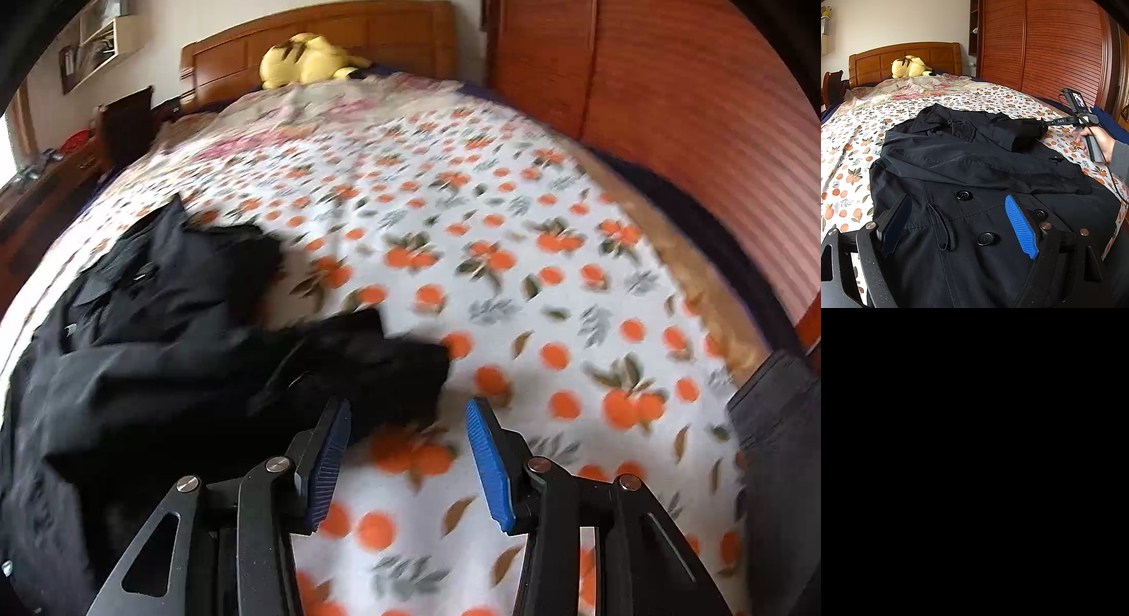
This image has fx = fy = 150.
distance camera to the wooden wardrobe at (1045, 47): 747 mm
3D distance between the wooden headboard at (904, 50) and the wooden wardrobe at (1045, 47): 1483 mm
point-to-point distance the surface at (999, 216)–the surface at (1035, 131): 290 mm
more distant of the wooden headboard at (904, 50) / the surface at (999, 216): the wooden headboard at (904, 50)
the surface at (921, 81) to the surface at (943, 144) dist: 1110 mm
